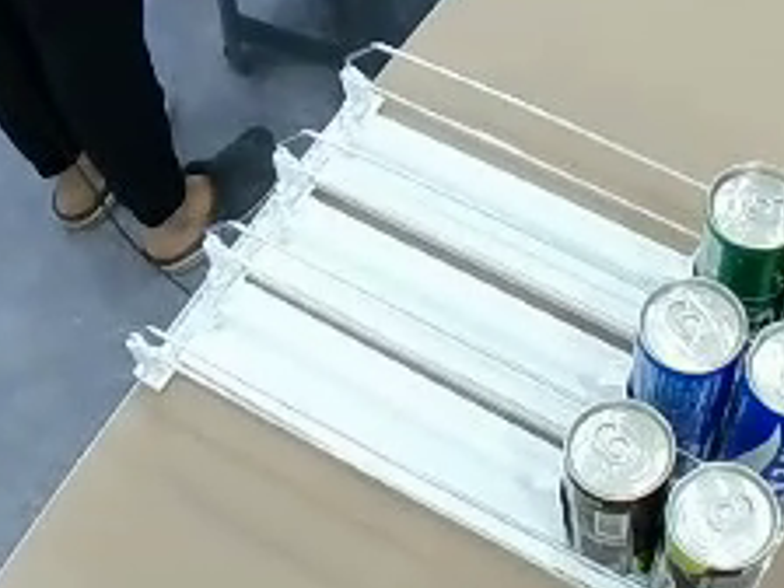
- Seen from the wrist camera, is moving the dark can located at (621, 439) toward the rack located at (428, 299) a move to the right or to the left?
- left
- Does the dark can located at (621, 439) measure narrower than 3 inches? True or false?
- true
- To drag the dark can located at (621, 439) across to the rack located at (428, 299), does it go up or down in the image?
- up
